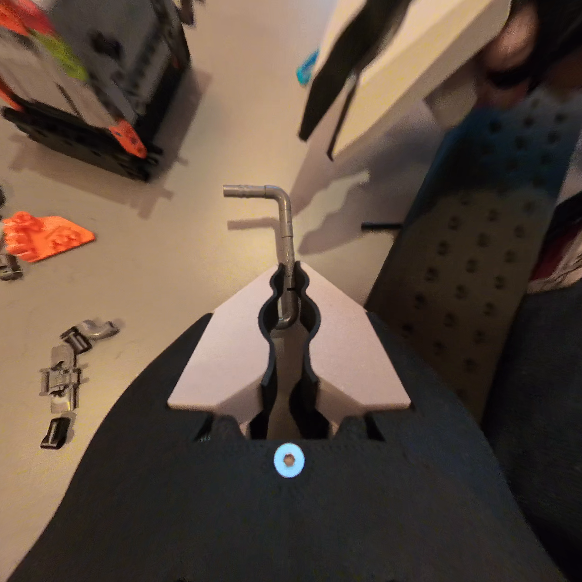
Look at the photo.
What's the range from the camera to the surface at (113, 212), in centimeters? Approximately 16.2 cm.
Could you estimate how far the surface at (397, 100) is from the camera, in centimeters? I'd say 8.8 cm.
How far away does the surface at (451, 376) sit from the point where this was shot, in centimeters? That's 15.8 cm.
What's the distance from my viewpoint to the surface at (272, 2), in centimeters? Looks like 19.7 cm.
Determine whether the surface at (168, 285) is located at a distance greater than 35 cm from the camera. No.
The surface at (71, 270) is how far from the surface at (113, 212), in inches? About 1.8 in apart.
